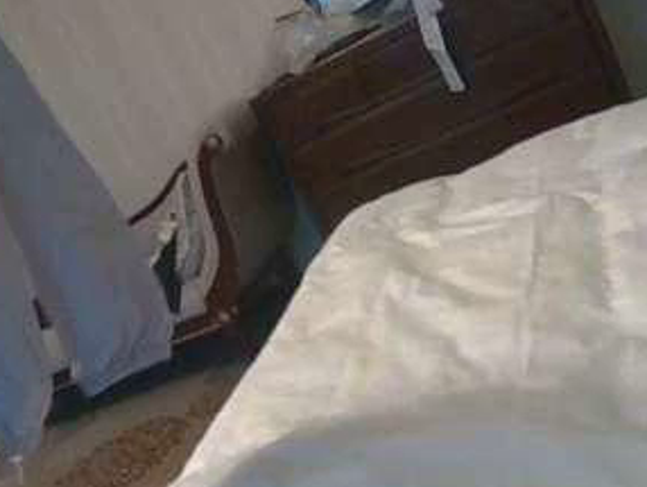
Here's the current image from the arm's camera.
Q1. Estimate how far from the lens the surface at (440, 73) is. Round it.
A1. 3.1 meters

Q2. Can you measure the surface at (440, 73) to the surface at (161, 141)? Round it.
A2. 1.4 meters

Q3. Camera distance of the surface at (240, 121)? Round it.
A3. 3.3 meters

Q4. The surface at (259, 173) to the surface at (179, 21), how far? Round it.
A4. 0.8 meters

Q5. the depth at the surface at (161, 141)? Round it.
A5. 4.0 meters

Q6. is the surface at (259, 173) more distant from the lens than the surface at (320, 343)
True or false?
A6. True

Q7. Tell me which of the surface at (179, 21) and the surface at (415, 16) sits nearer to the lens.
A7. The surface at (415, 16)

